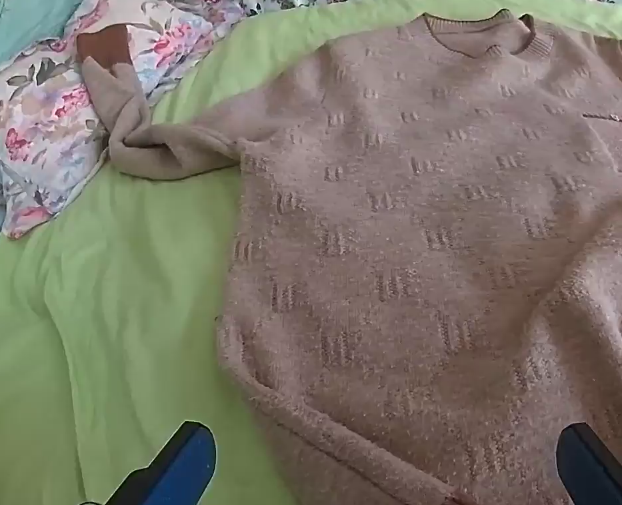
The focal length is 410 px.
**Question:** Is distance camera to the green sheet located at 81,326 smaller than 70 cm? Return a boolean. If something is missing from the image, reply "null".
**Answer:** true

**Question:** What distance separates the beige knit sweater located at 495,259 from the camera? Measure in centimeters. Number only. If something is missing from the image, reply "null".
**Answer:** 22.7

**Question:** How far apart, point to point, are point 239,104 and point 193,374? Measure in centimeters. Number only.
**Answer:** 30.9

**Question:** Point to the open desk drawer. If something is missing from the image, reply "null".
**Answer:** null

